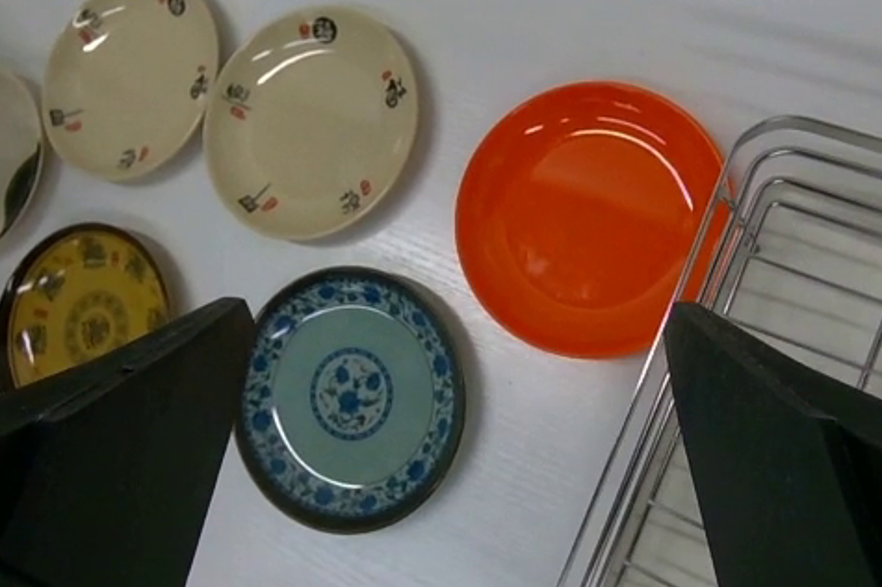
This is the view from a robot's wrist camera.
Would the left arm have the shorter reach to the yellow plate at column 86, row 292, if arms stood at the photo's left and right edges? yes
Would the orange plate at column 585, row 190 have to move leftward in the picture to reach its centre? yes
